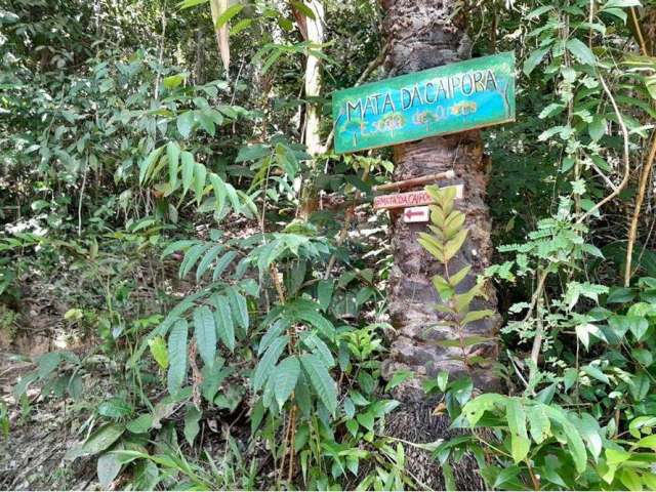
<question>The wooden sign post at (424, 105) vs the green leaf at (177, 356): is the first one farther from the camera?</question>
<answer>Yes.</answer>
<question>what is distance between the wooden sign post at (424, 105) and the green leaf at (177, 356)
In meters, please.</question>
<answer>roughly 1.473 m</answer>
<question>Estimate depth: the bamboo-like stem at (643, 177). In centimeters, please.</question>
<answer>It's 264.3 cm away.</answer>
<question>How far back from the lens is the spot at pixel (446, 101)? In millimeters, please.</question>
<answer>I'd estimate 2613 mm.</answer>
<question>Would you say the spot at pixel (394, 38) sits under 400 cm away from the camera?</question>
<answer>Yes.</answer>
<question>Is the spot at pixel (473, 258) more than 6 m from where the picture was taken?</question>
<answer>No.</answer>
